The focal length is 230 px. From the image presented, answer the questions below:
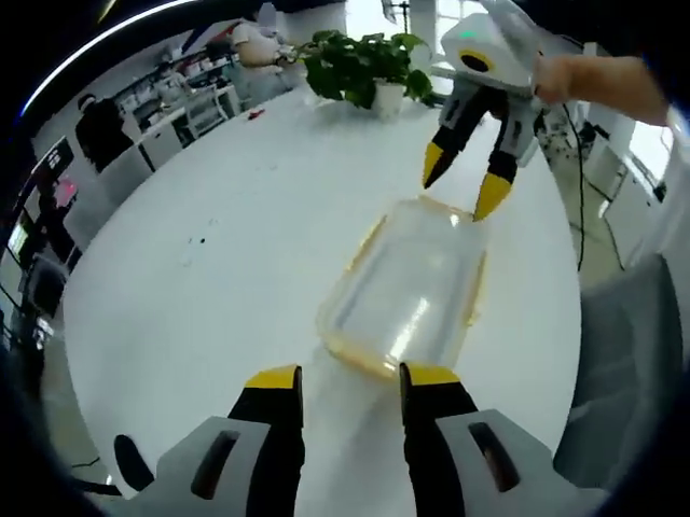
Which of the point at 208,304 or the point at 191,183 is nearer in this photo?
the point at 208,304

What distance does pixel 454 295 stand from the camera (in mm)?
242

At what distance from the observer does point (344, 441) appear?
0.16 meters

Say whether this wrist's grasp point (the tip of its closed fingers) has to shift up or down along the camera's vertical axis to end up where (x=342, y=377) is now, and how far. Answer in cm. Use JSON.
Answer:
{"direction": "down", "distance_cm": 6.3}

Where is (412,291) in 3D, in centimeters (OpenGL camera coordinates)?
(6.9, -3.7, -25.0)

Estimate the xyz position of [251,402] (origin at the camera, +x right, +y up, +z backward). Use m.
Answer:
(-0.038, -0.056, -0.070)

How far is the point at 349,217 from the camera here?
325 mm

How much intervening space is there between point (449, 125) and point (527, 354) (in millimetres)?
266

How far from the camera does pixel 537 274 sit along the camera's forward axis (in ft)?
0.81

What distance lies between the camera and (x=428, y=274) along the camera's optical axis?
262mm

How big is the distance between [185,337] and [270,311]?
0.412 ft

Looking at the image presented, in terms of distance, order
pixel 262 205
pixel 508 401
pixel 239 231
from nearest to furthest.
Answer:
1. pixel 508 401
2. pixel 239 231
3. pixel 262 205

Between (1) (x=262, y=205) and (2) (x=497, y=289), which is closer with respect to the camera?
(2) (x=497, y=289)

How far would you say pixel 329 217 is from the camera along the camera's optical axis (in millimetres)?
327

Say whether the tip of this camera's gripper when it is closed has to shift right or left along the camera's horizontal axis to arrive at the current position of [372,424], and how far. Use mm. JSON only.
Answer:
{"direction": "right", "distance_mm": 23}

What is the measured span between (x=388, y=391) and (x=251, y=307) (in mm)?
176

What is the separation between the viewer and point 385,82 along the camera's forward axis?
467 millimetres

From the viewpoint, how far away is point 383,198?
1.133 ft

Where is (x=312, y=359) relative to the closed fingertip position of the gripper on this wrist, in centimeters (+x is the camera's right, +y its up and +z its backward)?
(-3.6, -4.9, -8.6)

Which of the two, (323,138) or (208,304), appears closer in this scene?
(208,304)

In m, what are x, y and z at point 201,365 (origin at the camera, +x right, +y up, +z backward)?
(-0.173, -0.124, -0.202)

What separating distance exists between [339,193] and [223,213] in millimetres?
206

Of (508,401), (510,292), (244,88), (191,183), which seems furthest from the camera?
(244,88)

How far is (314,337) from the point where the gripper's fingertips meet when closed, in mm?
111

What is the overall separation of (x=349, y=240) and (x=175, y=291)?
27.0 centimetres

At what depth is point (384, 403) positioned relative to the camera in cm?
18.1

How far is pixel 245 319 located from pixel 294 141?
44.5 centimetres
